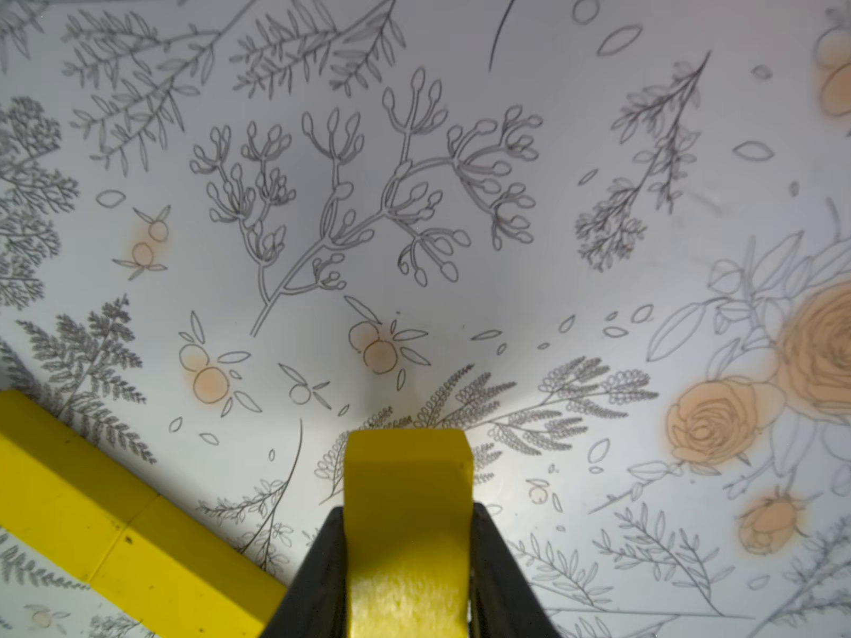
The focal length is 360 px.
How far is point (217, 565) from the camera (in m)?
0.125
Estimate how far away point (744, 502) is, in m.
0.116
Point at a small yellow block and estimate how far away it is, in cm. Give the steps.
Position in the image: (408, 474)
Edge pixels: (345, 533), (470, 533)
Size in pixels = 470 − 345 = 125 px
Physical size ≈ 2.9 cm
Depth = focal length × physical size ÷ size in pixels = 360 × 2.9 ÷ 125 = 8.4 cm
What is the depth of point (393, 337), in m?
0.113
